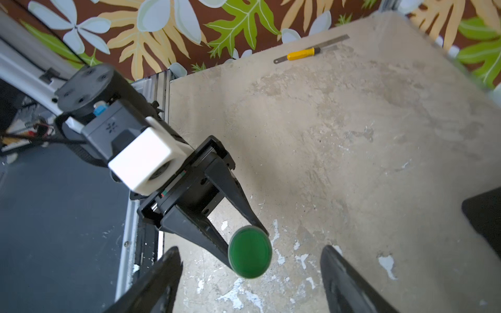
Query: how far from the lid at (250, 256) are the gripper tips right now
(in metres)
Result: The straight-line distance between the gripper tips and the lid at (250, 256) is 0.038 m.
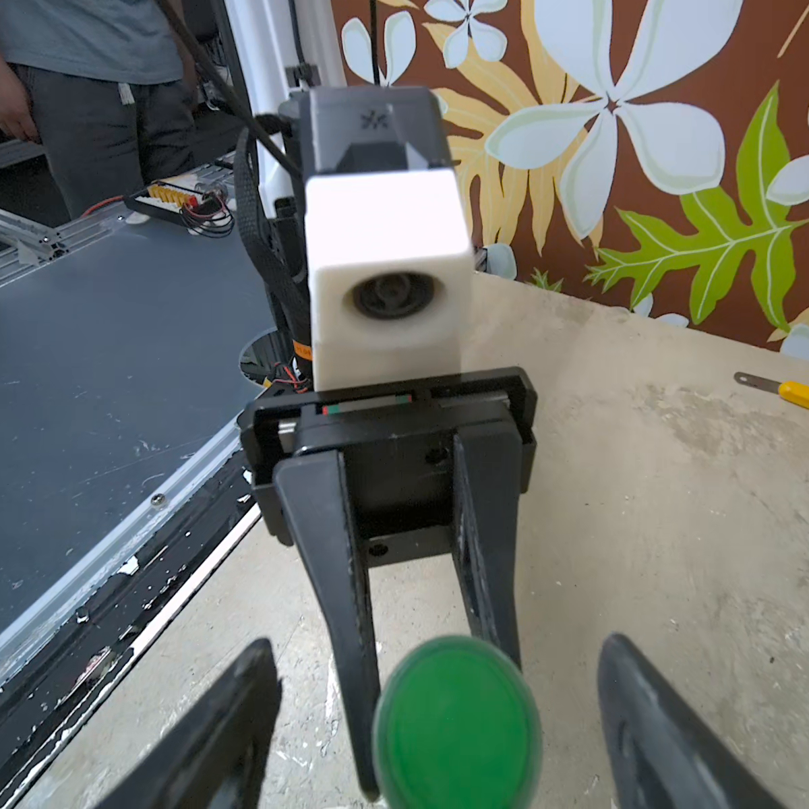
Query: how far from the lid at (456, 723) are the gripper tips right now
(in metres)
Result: The straight-line distance between the gripper tips and the lid at (456, 723) is 0.011 m.
